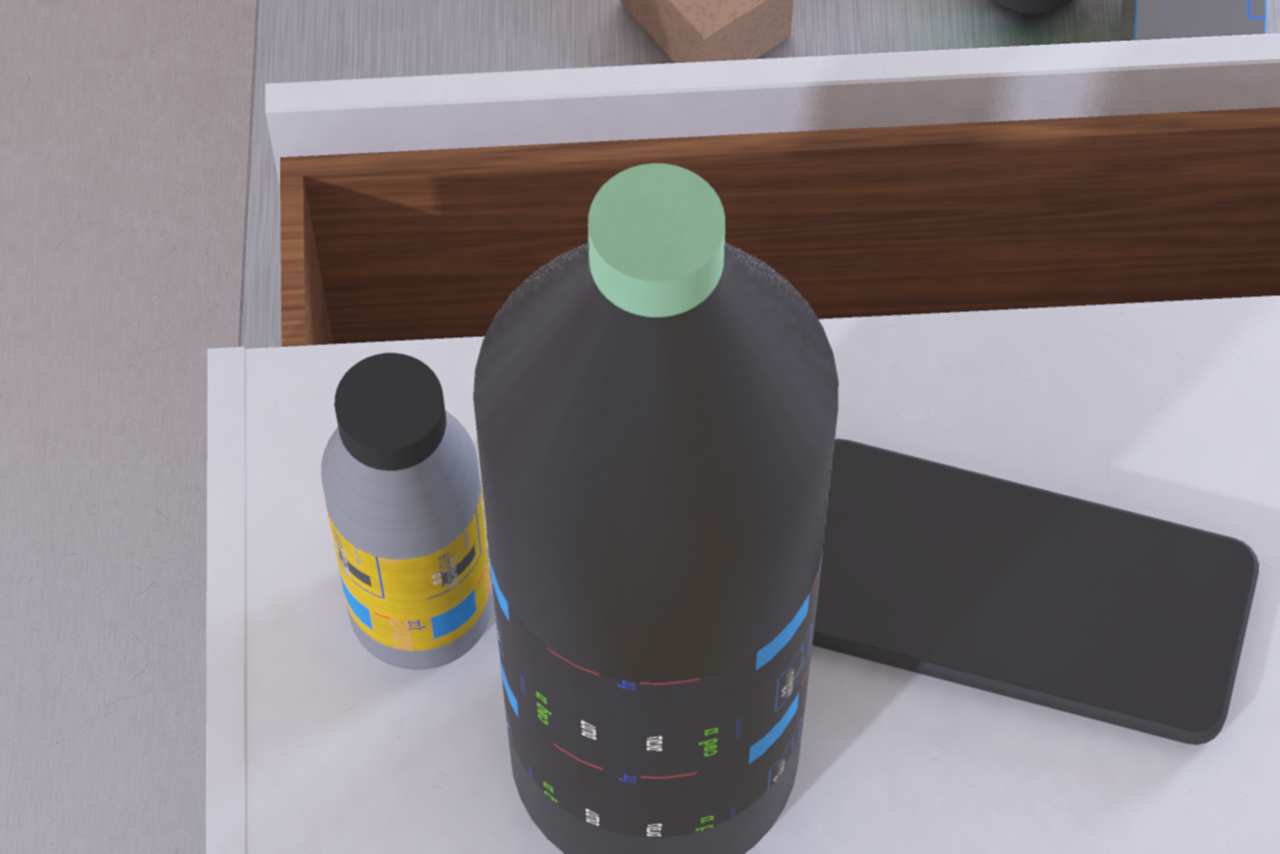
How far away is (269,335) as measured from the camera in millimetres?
1646

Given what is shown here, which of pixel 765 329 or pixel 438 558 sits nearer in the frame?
pixel 765 329

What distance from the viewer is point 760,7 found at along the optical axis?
5.511 ft

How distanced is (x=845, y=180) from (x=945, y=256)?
7.1cm

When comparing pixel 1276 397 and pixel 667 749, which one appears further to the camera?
pixel 1276 397

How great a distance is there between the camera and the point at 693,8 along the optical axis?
1675mm

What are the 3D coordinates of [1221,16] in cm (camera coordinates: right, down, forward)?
(29.4, -20.8, 164.4)

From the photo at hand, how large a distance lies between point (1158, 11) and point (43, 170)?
1.164m

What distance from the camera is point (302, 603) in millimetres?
1009

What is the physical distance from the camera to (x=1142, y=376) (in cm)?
104.5

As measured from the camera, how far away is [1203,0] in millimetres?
1648

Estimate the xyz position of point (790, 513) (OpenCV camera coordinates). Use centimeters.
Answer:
(3.6, 2.1, 77.2)

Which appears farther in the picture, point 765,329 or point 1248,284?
point 1248,284

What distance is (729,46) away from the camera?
169.1cm

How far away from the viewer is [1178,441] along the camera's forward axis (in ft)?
3.393

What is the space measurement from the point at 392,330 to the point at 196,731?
1.154 metres

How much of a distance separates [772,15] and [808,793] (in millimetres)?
785
